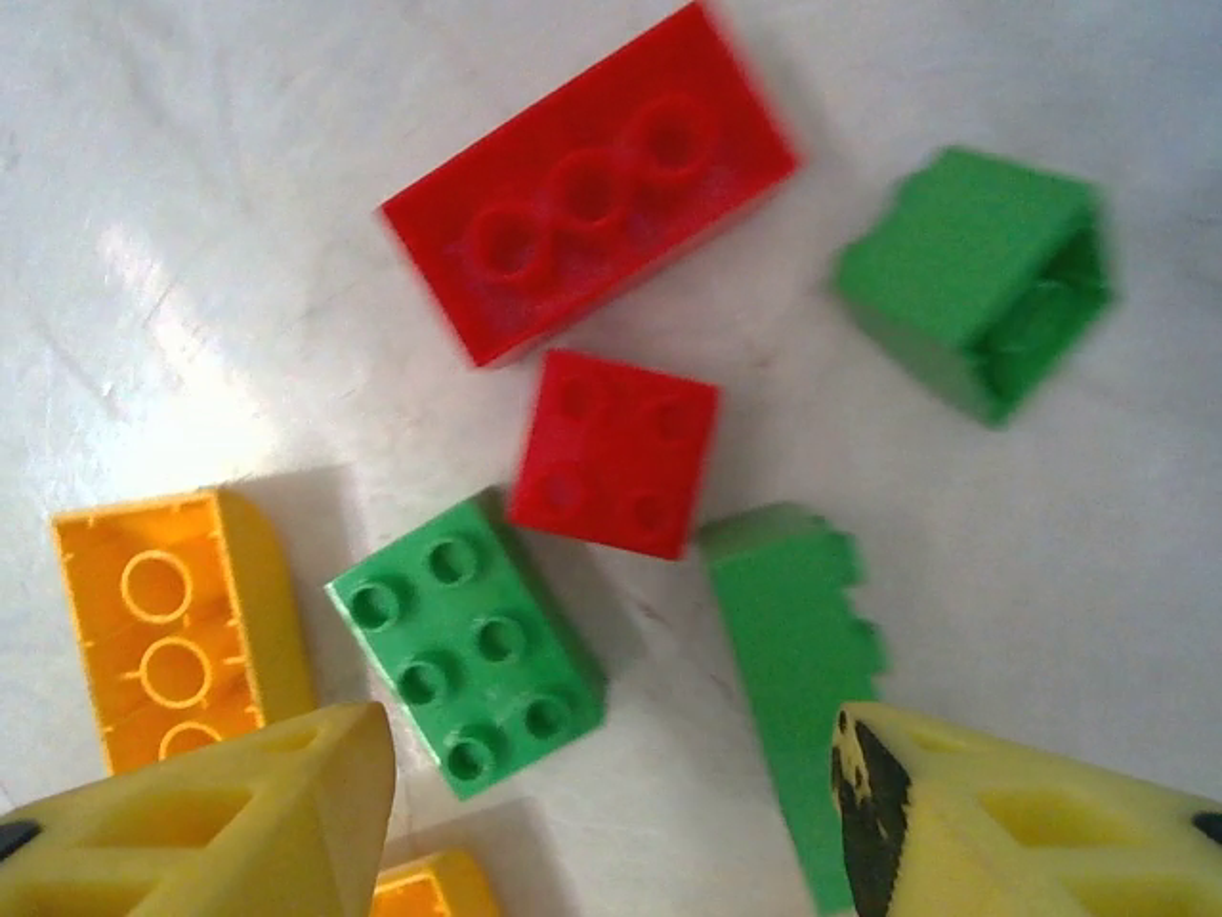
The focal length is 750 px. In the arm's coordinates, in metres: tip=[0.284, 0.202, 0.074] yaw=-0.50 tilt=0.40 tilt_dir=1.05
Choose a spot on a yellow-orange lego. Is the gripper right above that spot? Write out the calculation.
Yellow-orange lego: pixel (180, 593)
Spot straight below the gripper: (610, 618)
Offset right in the image: about -0.081 m
Offset up in the image: about 0.009 m
Image right, in the arm's axes = (cos(yaw), sin(yaw)) = (cos(-0.50), sin(-0.50)) = (0.878, -0.479)
Image up, in the arm's axes = (-sin(yaw), cos(yaw)) = (0.479, 0.878)
Move = offset right * image right + offset up * image up = -0.081 * (0.878, -0.479) + 0.009 * (0.479, 0.878) = (-0.067, 0.047) m
Target = tip + move = (0.284, 0.202) + (-0.067, 0.047) = (0.217, 0.249) m
Length of the move = sqrt((-0.067)^2 + 0.047^2) = 0.082 m
Lined up (within 0.02 m)? 0.082 >= 0.02, so no
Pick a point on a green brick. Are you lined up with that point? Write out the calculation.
Green brick: pixel (451, 610)
Spot straight below the gripper: (610, 618)
Offset right in the image: about -0.029 m
Offset up in the image: about 0.007 m
Image right, in the arm's axes = (cos(yaw), sin(yaw)) = (cos(-0.50), sin(-0.50)) = (0.878, -0.479)
Image up, in the arm's axes = (-sin(yaw), cos(yaw)) = (0.479, 0.878)
Move = offset right * image right + offset up * image up = -0.029 * (0.878, -0.479) + 0.007 * (0.479, 0.878) = (-0.022, 0.020) m
Target = tip + move = (0.284, 0.202) + (-0.022, 0.020) = (0.262, 0.222) m
Length of the move = sqrt((-0.022)^2 + 0.020^2) = 0.030 m
Lined up (within 0.02 m)? 0.030 >= 0.02, so no
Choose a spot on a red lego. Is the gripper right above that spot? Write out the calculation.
Red lego: pixel (587, 190)
Spot straight below the gripper: (610, 618)
Offset right in the image: about -0.002 m
Offset up in the image: about 0.080 m
Image right, in the arm's axes = (cos(yaw), sin(yaw)) = (cos(-0.50), sin(-0.50)) = (0.878, -0.479)
Image up, in the arm's axes = (-sin(yaw), cos(yaw)) = (0.479, 0.878)
Move = offset right * image right + offset up * image up = -0.002 * (0.878, -0.479) + 0.080 * (0.479, 0.878) = (0.037, 0.071) m
Target = tip + move = (0.284, 0.202) + (0.037, 0.071) = (0.321, 0.273) m
Length of the move = sqrt(0.037^2 + 0.071^2) = 0.080 m
Lined up (within 0.02 m)? 0.080 >= 0.02, so no
